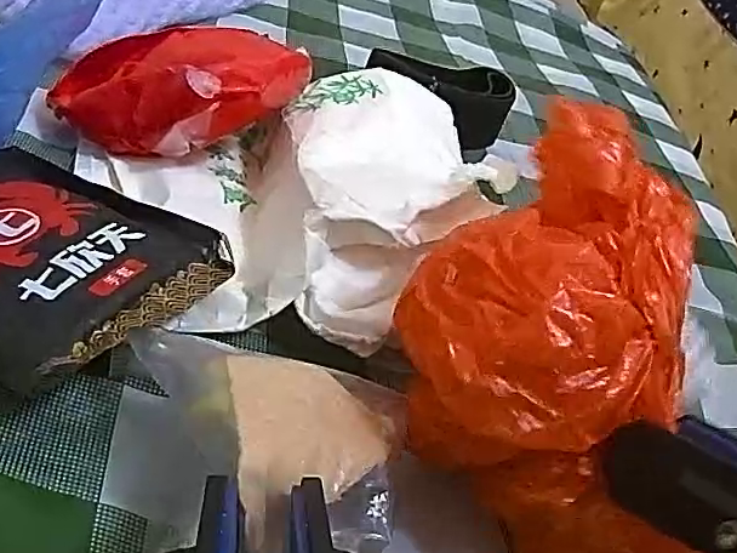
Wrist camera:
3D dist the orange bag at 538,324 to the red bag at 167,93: 12 centimeters.
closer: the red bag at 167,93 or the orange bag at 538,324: The orange bag.
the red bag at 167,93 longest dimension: 8 centimeters.
